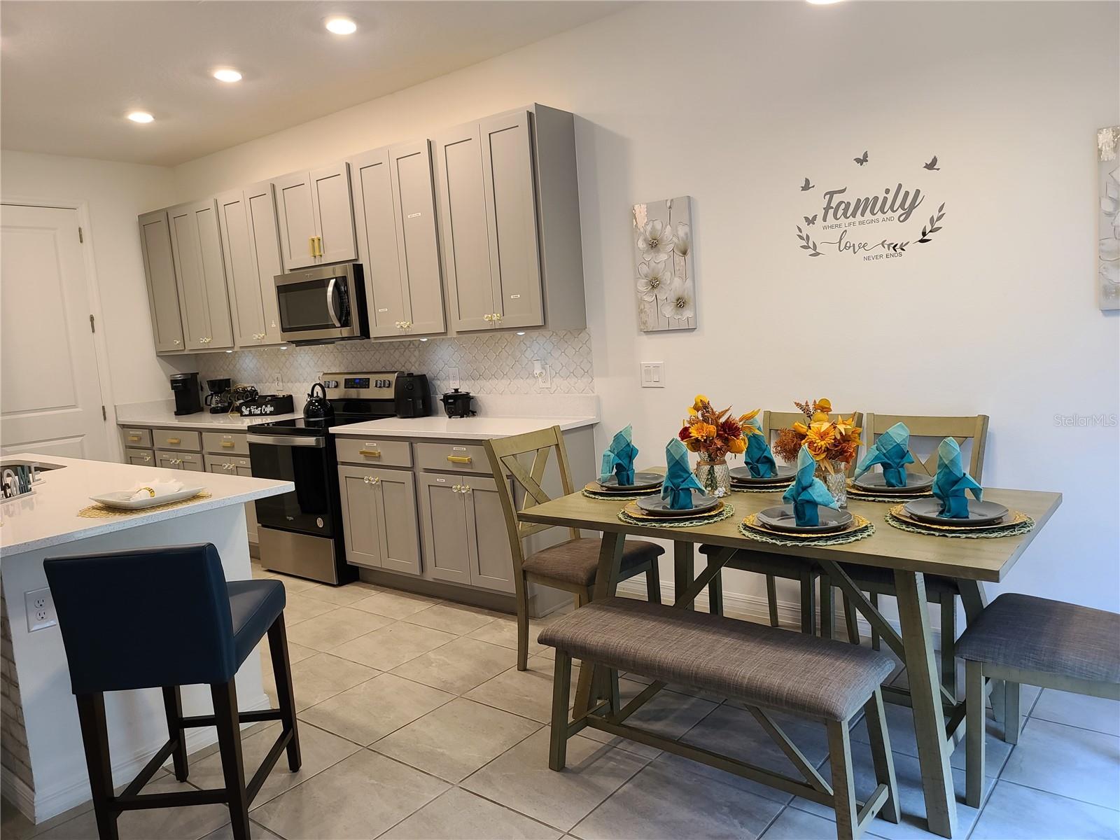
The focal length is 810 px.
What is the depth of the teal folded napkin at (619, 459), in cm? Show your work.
Endpoints: (627, 425), (619, 486)
Physical size ~ 23.3 cm
Apparent size = sqrt((627 - 619)**2 + (486 - 425)**2) = 62 px
Distance from the camera = focal length * physical size / apparent size = 810 * 23.3 / 62 = 304.4 cm
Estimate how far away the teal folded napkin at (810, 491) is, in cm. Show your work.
Endpoints: (803, 446), (836, 509)
Physical size ~ 20.6 cm
Apparent size = sqrt((836 - 803)**2 + (509 - 446)**2) = 71 px
Distance from the camera = focal length * physical size / apparent size = 810 * 20.6 / 71 = 235.0 cm
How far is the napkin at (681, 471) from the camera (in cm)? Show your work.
Endpoints: (666, 445), (693, 507)
Physical size ~ 22.4 cm
Apparent size = sqrt((693 - 666)**2 + (507 - 445)**2) = 68 px
Distance from the camera = focal length * physical size / apparent size = 810 * 22.4 / 68 = 266.8 cm
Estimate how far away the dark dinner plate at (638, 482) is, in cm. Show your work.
Endpoints: (600, 487), (664, 477)
Physical size ~ 24.8 cm
Apparent size = sqrt((664 - 600)**2 + (487 - 477)**2) = 65 px
Distance from the camera = focal length * physical size / apparent size = 810 * 24.8 / 65 = 309.0 cm
